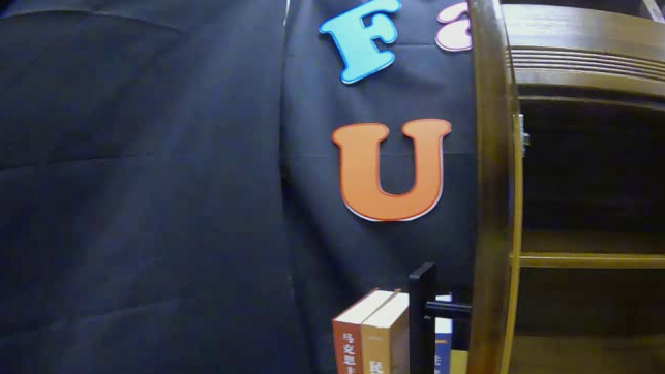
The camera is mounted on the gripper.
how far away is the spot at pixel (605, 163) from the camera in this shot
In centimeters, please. 46.1 cm
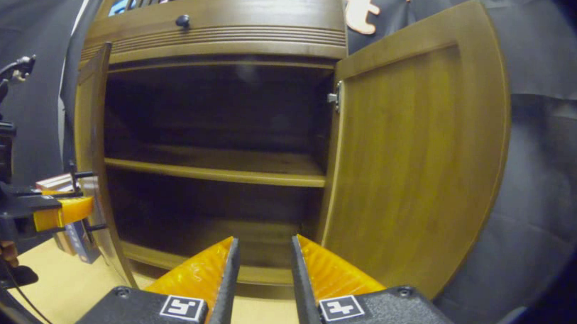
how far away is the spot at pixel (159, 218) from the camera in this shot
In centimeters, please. 74.2 cm
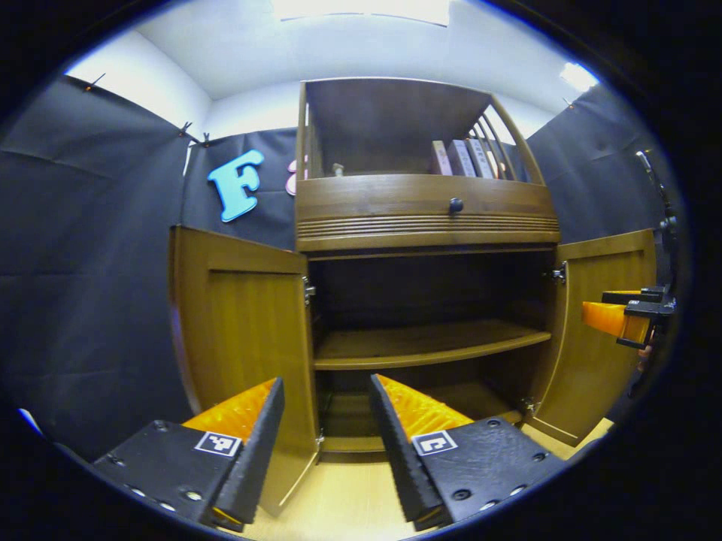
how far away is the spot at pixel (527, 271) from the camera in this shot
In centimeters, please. 49.4 cm
